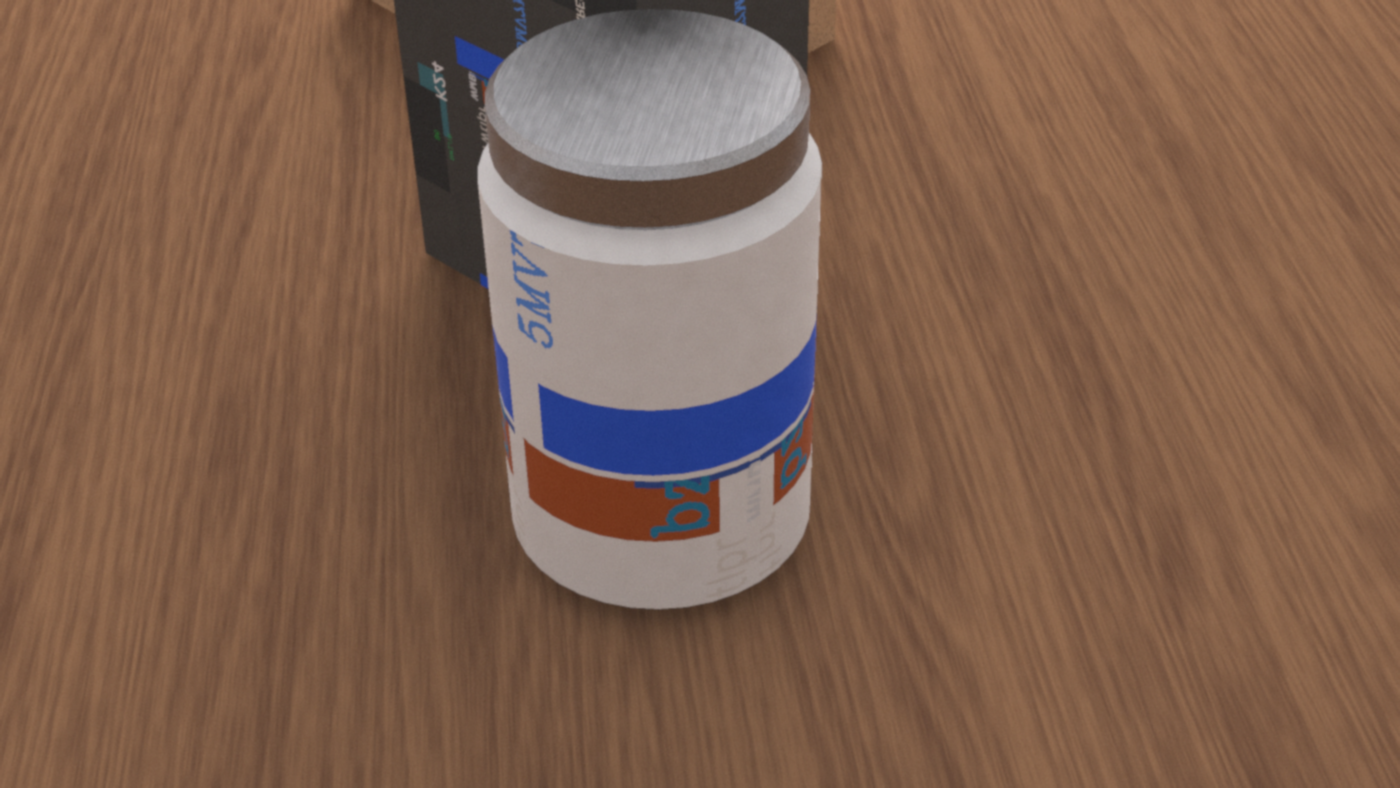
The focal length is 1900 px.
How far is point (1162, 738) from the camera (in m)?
0.415
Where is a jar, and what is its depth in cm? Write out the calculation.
Position in the image: (653, 301)
Endpoints: (490, 303), (816, 314)
Size in the image = sqrt((816 - 490)^2 + (314 - 303)^2) = 326 px
True size ≈ 7.0 cm
Depth = focal length * true size / size in the image = 1900 * 7.0 / 326 = 40.8 cm
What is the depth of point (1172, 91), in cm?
62.6
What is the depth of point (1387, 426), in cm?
49.4
